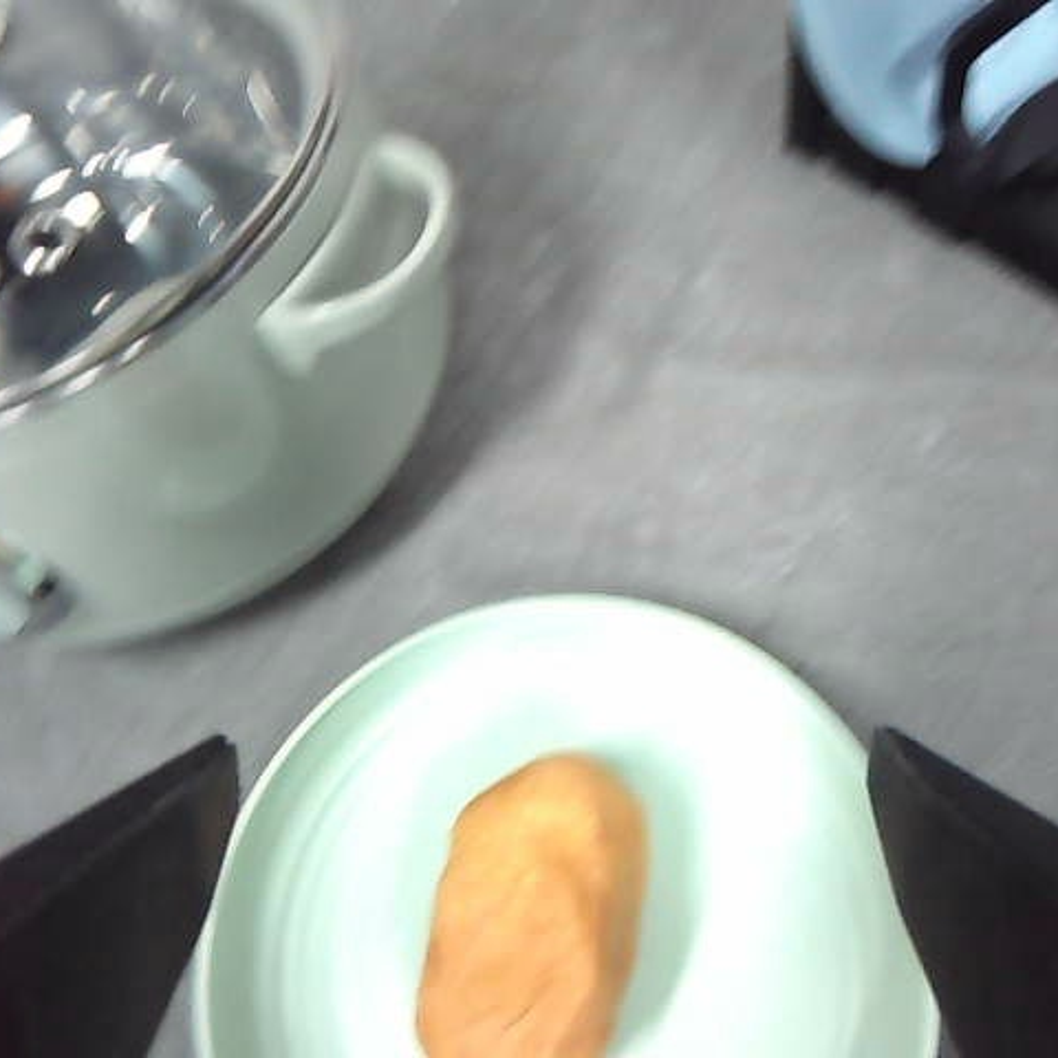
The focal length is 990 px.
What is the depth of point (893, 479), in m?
0.352
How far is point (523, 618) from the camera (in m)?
0.321
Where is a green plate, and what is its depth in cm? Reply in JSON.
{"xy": [772, 946], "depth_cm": 28.2}
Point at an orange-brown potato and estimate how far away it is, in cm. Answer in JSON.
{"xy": [543, 882], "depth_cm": 24.2}
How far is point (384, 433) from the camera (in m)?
0.334
